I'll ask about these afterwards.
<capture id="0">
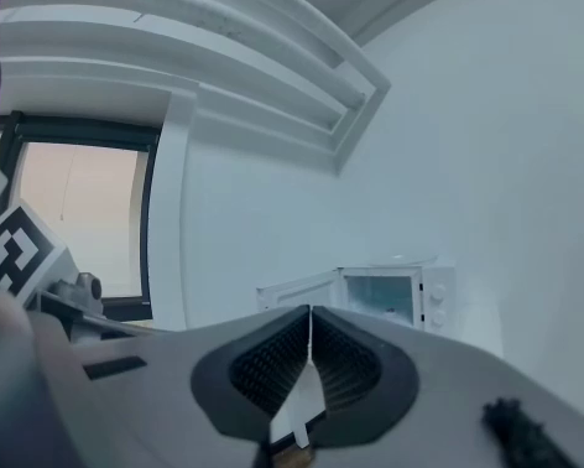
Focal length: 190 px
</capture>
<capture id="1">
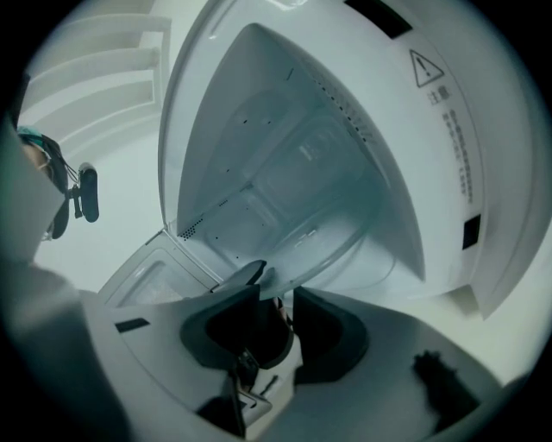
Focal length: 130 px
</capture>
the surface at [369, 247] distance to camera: 5 inches
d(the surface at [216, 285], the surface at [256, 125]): 11 inches
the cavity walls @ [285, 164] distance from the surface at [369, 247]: 10 inches
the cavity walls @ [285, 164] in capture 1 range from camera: 12 inches
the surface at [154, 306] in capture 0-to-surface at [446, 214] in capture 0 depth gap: 6 inches
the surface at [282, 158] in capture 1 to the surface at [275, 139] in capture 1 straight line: 2 inches
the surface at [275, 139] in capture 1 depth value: 10 inches
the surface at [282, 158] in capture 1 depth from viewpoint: 12 inches
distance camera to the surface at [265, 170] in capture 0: 36 inches
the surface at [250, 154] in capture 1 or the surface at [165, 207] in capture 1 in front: the surface at [165, 207] in capture 1
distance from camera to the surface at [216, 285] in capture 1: 9 inches
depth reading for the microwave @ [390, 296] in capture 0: 32 inches
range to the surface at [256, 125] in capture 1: 6 inches
